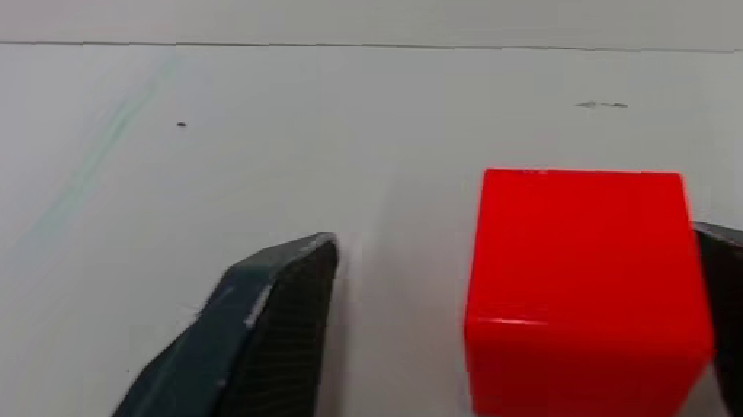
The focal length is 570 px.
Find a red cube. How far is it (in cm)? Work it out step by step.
Pixel: (589, 333)
Edges: (468, 298), (706, 305)
Apparent span = sqrt((706 - 468)^2 + (305 - 298)^2) = 238 px
True span ≈ 3.1 cm
Depth = focal length * true span / apparent span = 570 * 3.1 / 238 = 7.4 cm
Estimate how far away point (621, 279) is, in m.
0.076
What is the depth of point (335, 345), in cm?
10.0
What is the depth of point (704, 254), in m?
0.093
